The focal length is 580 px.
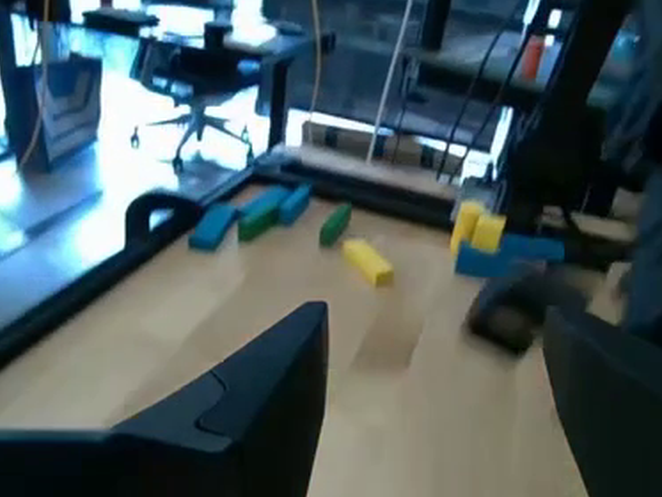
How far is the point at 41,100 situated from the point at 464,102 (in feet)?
6.98

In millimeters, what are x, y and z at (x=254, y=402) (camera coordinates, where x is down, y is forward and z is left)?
(18, 68, 9)

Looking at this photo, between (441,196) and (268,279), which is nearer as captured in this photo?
(268,279)

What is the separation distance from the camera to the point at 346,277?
61.1cm

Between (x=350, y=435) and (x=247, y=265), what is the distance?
246 mm

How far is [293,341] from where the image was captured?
87mm

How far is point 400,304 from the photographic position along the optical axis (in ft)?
1.89

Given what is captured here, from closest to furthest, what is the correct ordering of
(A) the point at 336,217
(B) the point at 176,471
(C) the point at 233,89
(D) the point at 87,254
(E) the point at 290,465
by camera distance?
(B) the point at 176,471
(E) the point at 290,465
(A) the point at 336,217
(D) the point at 87,254
(C) the point at 233,89

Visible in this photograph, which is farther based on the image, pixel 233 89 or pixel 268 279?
pixel 233 89

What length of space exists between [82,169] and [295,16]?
1.44 m

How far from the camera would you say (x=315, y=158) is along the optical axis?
0.86m

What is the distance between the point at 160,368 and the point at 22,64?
2529mm

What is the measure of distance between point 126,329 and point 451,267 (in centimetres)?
35.0

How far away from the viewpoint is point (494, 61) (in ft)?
3.43

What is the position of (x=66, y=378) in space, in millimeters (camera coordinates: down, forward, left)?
(97, 443, 196)

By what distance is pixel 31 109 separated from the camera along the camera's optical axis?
257.7 cm

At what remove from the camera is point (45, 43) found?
2.48m

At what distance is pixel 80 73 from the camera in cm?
273.6

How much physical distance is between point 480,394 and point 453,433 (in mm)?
54

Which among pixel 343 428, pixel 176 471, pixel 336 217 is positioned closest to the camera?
pixel 176 471

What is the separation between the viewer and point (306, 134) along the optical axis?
3355 mm

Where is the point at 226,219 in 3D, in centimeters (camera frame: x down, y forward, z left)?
(-3.4, 66.2, 11.7)

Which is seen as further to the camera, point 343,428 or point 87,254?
point 87,254
